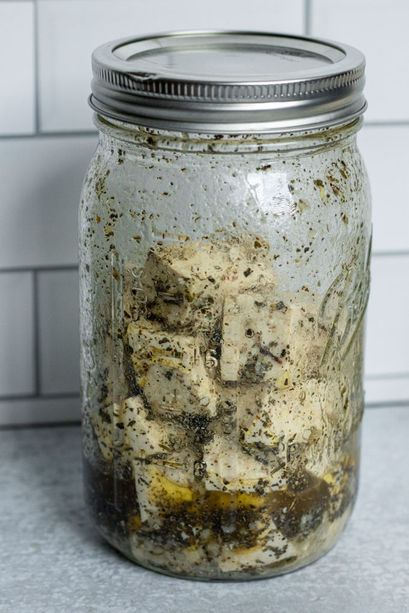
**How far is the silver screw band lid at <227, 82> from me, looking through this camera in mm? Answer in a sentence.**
Relative to the camera, the silver screw band lid at <227, 82> sits at a depth of 395 millimeters.

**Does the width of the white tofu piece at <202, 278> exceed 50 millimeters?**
Nope

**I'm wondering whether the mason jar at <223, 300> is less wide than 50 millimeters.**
Nope

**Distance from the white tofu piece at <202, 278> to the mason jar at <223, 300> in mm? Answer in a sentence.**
In the real scene, the mason jar at <223, 300> and the white tofu piece at <202, 278> are separated by 10 millimeters, point to point.

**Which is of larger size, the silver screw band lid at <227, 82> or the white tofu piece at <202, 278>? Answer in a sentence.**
Of the two objects, the silver screw band lid at <227, 82> and the white tofu piece at <202, 278>, the larger is the silver screw band lid.

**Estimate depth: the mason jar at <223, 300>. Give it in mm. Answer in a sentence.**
The z-distance from the camera to the mason jar at <223, 300> is 418 millimeters.

